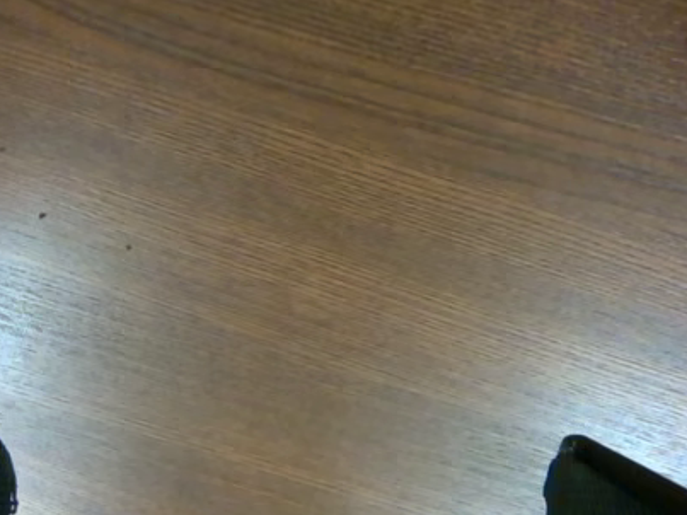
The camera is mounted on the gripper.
<question>Say how far the surface at x=212, y=138 is from the surface at x=253, y=451. Measure in centimeters. Digits only.</question>
<answer>15.3</answer>
<question>What is the distance between the camera and the surface at x=7, y=254 in centimeters? Digits only.</question>
<answer>24.4</answer>
<question>Okay, the surface at x=389, y=156 versus the surface at x=253, y=451: which one's closer to the camera?</question>
<answer>surface at x=389, y=156</answer>
<question>distance camera the surface at x=399, y=328
Measure in centimeters. Digits only.</question>
<answer>24.5</answer>
<question>Which is nearer to us in this shot, the surface at x=212, y=138 or the surface at x=406, y=415?</question>
<answer>surface at x=212, y=138</answer>
<question>What's the as-the-crow-flies distance from the surface at x=389, y=156 to the surface at x=7, y=254 in centimeters? Digits only.</question>
<answer>18.0</answer>
<question>Please estimate how far the surface at x=26, y=278 lies from the surface at x=406, y=415. Measure in centimeters. Digits only.</question>
<answer>19.0</answer>
<question>What's the distance to the surface at x=26, y=278 from the camera position in centimeters? Digits only.</question>
<answer>24.7</answer>
